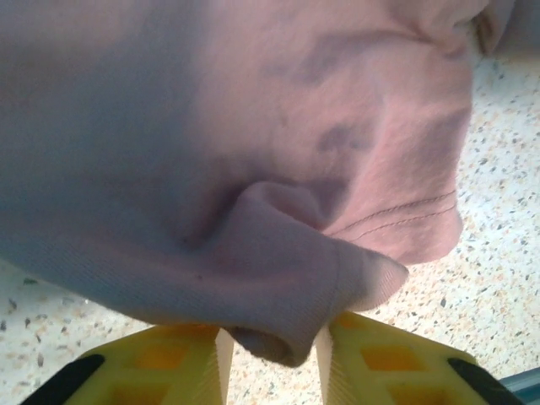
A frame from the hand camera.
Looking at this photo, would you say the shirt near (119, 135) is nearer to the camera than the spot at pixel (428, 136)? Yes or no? yes
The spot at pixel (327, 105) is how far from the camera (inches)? approx. 4.5 in
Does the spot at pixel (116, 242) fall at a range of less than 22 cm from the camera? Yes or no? yes
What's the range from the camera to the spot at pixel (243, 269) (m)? approx. 0.090 m
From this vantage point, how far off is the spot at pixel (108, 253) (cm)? approx. 8.4 cm
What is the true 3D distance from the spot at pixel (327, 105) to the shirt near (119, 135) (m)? approx. 0.069 m
